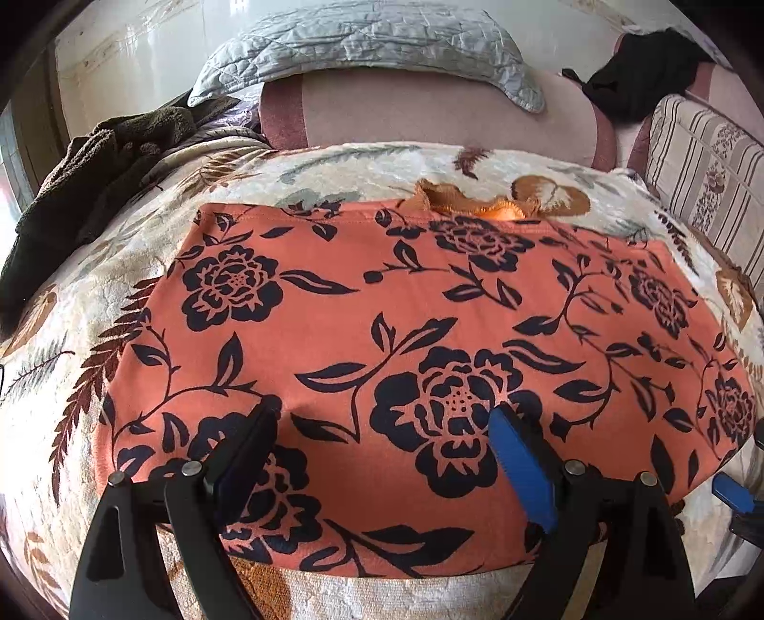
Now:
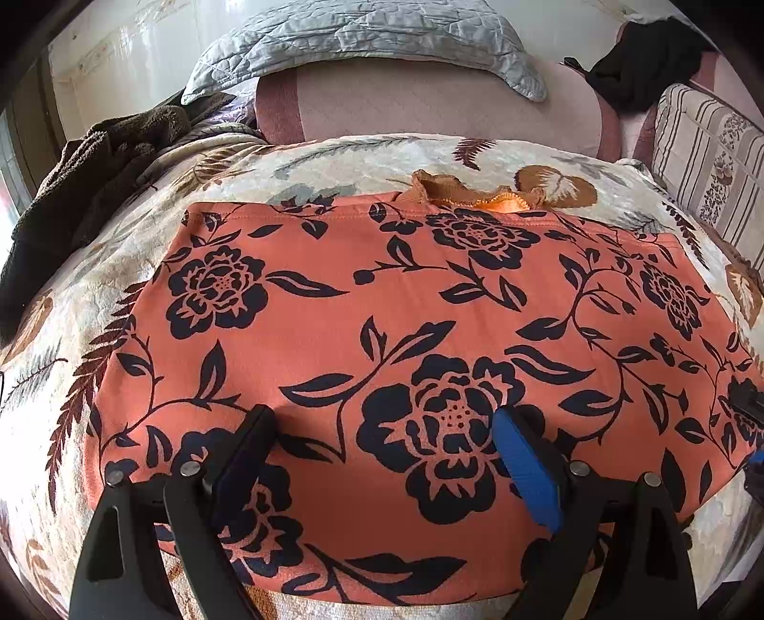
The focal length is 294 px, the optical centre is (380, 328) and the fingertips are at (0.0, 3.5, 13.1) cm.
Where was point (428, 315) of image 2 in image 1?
[433, 312]
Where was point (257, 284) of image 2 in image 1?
[271, 281]
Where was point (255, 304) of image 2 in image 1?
[270, 300]
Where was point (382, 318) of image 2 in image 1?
[391, 314]
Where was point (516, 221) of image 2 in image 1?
[513, 228]
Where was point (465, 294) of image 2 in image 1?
[466, 293]
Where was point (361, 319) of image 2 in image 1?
[371, 314]
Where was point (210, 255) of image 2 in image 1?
[224, 254]
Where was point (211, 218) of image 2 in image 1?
[223, 219]
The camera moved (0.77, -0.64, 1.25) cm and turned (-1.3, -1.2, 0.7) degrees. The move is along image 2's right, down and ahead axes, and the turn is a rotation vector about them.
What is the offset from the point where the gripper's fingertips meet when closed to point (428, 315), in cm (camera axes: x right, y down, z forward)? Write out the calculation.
In image 1: (433, 312)
Lens distortion: small
With the camera's turn undone = (433, 312) rotated by (1.3, 1.2, -0.7) degrees = (439, 305)
Disparity in x = 439 - 428 = 11 px
Pixels from centre = 439 - 380 = 59 px
Depth = (focal length * move right - pixels from centre * move ahead) / disparity = (294 * 0.77 - 59 * 1.25) / 11 = (226.38 - 73.75) / 11 = 152.63 / 11 = 13.9 cm
Right of the camera = (x - centre x) * depth / focal length = (428 - 380) * 13.9 / 294 = 2.3 cm
Down from the camera = (y - centre y) * depth / focal length = (315 - 328) * 13.9 / 294 = -0.6 cm
Offset = (right, down, depth) - fingertips = (2.3, -0.6, 13.9) - (0.0, 3.5, 13.1) = (2.3, -4.1, 0.8) cm
Between the fingers? no
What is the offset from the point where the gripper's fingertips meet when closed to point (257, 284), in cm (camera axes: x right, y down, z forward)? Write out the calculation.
In image 1: (271, 281)
Lens distortion: too large to triangulate
Estimated depth: about 15.6 cm
Right of the camera: about -7.0 cm
Down from the camera: about -2.5 cm
Offset = (right, down, depth) - fingertips = (-7.0, -2.5, 15.6) - (0.0, 3.5, 13.1) = (-7.0, -6.0, 2.5) cm
Between the fingers? no
